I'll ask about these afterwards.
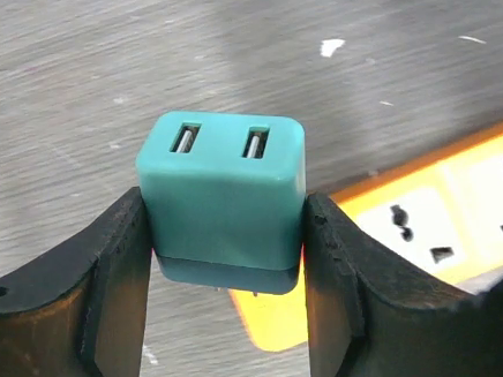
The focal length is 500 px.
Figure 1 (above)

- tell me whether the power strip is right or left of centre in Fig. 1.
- right
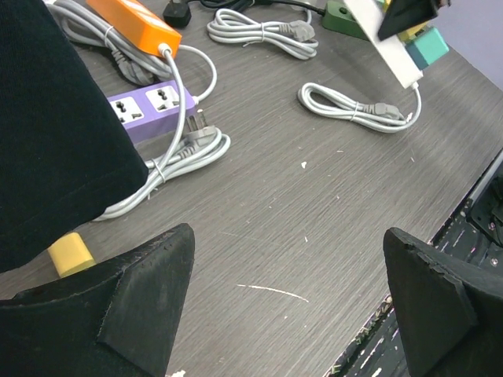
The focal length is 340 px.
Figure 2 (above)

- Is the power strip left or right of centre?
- left
